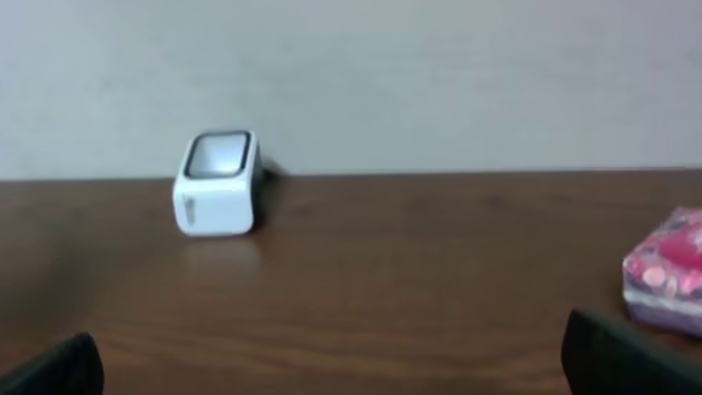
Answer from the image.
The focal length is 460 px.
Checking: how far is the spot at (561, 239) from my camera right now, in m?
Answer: The depth is 0.473 m.
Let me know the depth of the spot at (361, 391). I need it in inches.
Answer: 12.4 in, roughly.
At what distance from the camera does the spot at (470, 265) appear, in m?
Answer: It's about 0.440 m away.
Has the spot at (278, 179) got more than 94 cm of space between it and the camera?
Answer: No.
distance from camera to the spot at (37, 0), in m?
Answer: 0.572 m or so.
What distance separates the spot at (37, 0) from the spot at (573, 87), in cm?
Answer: ~69.0 cm
